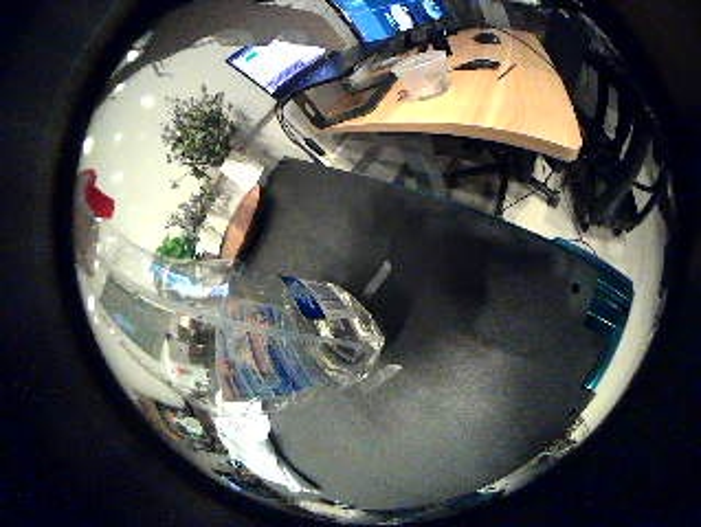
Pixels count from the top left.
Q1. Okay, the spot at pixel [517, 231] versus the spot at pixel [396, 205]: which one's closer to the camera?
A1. spot at pixel [517, 231]

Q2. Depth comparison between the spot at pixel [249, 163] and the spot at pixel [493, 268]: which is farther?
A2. spot at pixel [249, 163]

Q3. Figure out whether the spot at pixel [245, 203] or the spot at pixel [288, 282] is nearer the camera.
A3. spot at pixel [288, 282]

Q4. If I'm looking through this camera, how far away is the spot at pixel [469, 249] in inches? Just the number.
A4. 4.7

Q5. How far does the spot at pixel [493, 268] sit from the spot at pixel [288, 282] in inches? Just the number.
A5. 6.0

